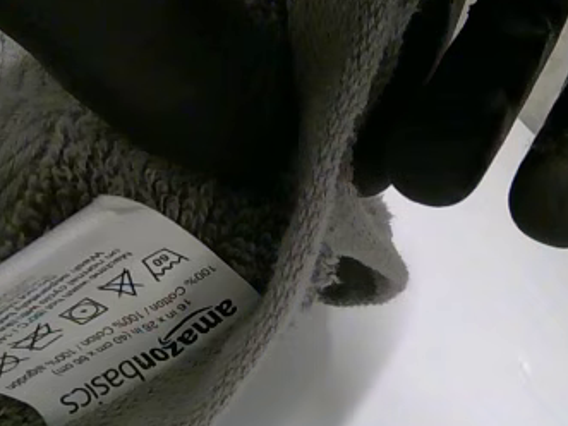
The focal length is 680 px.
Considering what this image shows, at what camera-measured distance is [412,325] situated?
233 millimetres

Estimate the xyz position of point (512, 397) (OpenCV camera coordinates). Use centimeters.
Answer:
(8.4, 6.8, 24.0)

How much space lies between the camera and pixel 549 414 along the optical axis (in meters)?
0.250

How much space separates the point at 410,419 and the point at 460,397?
0.103 feet

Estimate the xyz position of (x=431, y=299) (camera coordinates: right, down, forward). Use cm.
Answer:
(5.6, 3.3, 25.2)

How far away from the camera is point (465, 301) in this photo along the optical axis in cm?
27.0

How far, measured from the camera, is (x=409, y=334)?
0.743 ft

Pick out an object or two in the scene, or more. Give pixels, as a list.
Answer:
- white care label [64,327]

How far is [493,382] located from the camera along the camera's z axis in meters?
0.239

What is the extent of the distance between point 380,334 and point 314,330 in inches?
1.10

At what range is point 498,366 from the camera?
0.817 ft

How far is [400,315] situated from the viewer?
23.2cm

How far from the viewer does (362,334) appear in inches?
8.31
